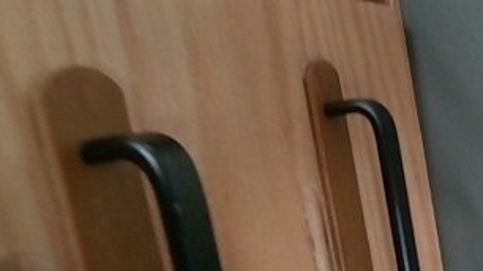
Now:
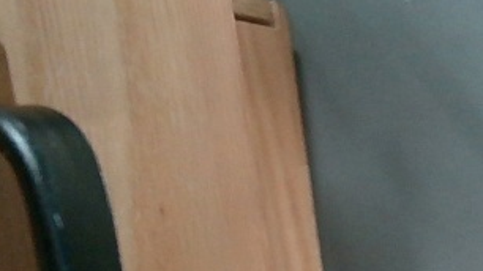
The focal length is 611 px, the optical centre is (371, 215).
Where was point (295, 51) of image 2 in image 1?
[408, 30]
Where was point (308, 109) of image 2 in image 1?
[420, 83]
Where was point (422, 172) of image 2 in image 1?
out of view
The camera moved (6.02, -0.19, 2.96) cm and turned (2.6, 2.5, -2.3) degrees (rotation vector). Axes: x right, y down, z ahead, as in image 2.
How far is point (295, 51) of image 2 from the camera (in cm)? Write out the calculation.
In image 1: (408, 30)
Lens distortion: small
Without the rotation = (408, 30) rotated by (-2.6, -2.5, 2.3) degrees = (388, 61)
Parallax in x = 388 − 295 = 93 px
Pixels from centre = 388 − 371 = 17 px
Depth = (focal length × move right − pixels from centre × move ahead) / parallax = (611 × 6.02 − 17 × 2.96) / 93 = (3678.22 − 50.32) / 93 = 3627.9 / 93 = 39.0 cm
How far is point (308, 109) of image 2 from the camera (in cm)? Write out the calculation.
In image 1: (420, 83)
Lens distortion: small
Without the rotation = (420, 83) rotated by (-2.6, -2.5, 2.3) degrees = (398, 114)
Parallax in x = 398 − 308 = 90 px
Pixels from centre = 398 − 371 = 27 px
Depth = (focal length × move right − pixels from centre × move ahead) / parallax = (611 × 6.02 − 27 × 2.96) / 90 = (3678.22 − 79.92) / 90 = 3598.3 / 90 = 40.0 cm
